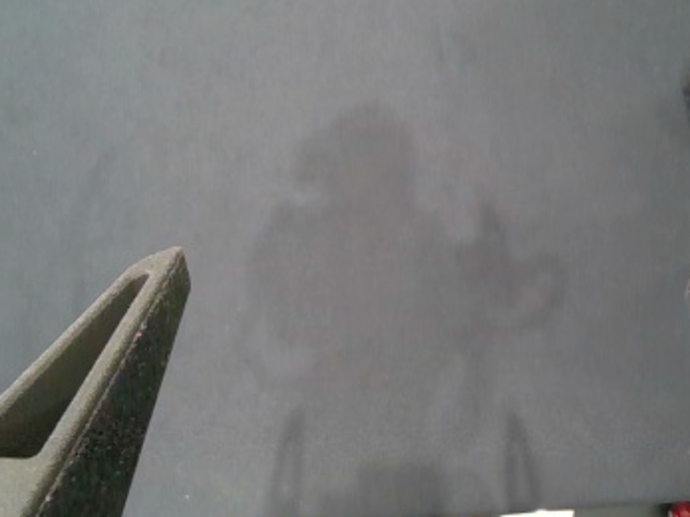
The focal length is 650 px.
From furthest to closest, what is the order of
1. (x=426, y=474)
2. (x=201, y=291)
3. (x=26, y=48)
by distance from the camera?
(x=26, y=48)
(x=201, y=291)
(x=426, y=474)

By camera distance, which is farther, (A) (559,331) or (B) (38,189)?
(B) (38,189)

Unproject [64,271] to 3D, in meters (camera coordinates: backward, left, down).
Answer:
(-0.348, 0.147, 0.007)

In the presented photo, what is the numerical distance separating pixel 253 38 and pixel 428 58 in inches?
3.95

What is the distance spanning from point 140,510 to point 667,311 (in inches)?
11.09

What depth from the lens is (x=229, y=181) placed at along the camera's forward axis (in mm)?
356

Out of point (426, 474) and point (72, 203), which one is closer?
point (426, 474)

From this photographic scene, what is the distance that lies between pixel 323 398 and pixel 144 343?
0.750ft

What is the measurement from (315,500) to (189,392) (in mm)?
83

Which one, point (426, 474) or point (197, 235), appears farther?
point (197, 235)

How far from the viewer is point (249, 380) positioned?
0.327 metres

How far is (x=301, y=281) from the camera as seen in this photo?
33.9cm

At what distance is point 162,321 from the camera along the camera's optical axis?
0.362 feet

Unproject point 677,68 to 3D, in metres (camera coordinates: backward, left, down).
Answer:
(-0.353, -0.186, -0.106)

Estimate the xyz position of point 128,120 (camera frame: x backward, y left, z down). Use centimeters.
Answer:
(-36.9, 11.9, -7.6)

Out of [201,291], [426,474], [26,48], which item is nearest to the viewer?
[426,474]

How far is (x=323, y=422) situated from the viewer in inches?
12.55

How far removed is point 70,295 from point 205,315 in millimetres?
72

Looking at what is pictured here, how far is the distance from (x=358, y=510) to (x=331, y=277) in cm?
11.7

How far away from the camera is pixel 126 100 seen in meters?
0.372

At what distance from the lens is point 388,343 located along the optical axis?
1.073 ft

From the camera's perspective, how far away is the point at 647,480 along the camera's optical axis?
300 millimetres

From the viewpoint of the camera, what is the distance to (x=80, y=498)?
3.11 inches
